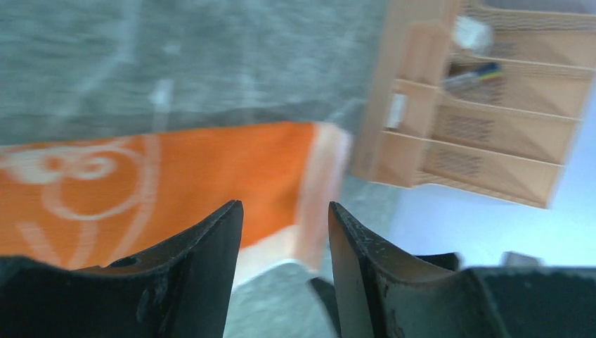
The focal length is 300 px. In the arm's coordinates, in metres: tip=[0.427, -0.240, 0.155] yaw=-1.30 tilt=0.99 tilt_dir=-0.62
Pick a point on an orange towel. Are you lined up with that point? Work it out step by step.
Orange towel: pixel (102, 196)
Where the gripper would land if lowered vertically: (163, 158)
Offset right in the image ≈ -0.044 m
Offset up in the image ≈ -0.017 m
Image right, in the arm's axes = (cos(yaw), sin(yaw)) = (cos(-1.30), sin(-1.30)) = (0.267, -0.964)
Image up, in the arm's axes = (-sin(yaw), cos(yaw)) = (0.964, 0.267)
Move = offset right · image right + offset up · image up = -0.044 · (0.267, -0.964) + (-0.017) · (0.964, 0.267) = (-0.028, 0.038) m
Goal = tip + move = (0.427, -0.240) + (-0.028, 0.038) = (0.399, -0.202) m
Length of the move = √((-0.028)² + 0.038²) = 0.047 m
Lined up (within 0.02 m)? 0.047 ≥ 0.02, so no
